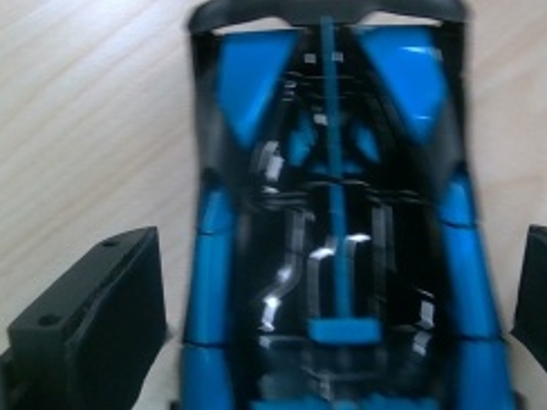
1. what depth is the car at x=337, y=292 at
83 mm
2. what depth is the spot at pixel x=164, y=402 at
113 mm
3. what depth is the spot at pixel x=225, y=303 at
83 mm
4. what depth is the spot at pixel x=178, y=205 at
137 mm
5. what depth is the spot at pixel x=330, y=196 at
89 mm
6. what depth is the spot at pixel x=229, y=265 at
86 mm
